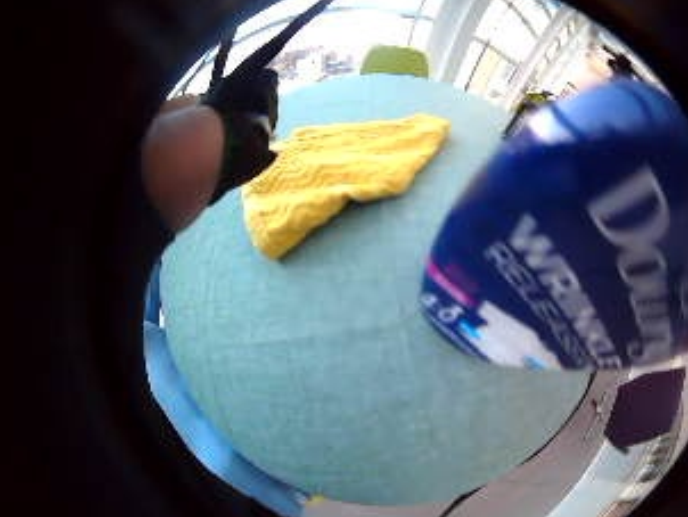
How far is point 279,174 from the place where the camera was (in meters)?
0.18

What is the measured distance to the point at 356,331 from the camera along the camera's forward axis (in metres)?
0.13

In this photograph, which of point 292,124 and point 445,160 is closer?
point 445,160

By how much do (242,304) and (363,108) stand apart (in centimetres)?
35.4

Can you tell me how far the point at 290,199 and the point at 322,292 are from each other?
85mm

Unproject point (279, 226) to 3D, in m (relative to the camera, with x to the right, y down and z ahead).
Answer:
(-0.053, -0.025, 0.147)

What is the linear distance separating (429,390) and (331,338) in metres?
0.08

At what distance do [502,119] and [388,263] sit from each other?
1.529ft

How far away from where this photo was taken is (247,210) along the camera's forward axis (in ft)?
0.55

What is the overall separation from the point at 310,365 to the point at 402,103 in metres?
0.43

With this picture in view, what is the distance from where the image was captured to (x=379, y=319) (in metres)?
0.13

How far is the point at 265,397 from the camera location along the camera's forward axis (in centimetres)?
11.9

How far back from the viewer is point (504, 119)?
24.2 cm

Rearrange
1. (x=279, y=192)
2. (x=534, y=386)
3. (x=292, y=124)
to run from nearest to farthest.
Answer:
(x=534, y=386), (x=279, y=192), (x=292, y=124)

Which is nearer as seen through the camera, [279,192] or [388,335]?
[388,335]

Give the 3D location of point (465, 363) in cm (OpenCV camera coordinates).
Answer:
(8.0, 7.6, 9.7)

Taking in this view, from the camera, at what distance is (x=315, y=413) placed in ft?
0.35

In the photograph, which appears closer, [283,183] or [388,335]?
[388,335]

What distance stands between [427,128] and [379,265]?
21.0 centimetres

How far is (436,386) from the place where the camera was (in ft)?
0.32

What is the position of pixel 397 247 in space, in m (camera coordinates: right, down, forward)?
(0.044, -0.010, 0.151)

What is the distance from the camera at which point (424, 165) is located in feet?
0.62

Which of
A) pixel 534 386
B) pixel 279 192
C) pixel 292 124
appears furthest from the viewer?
pixel 292 124
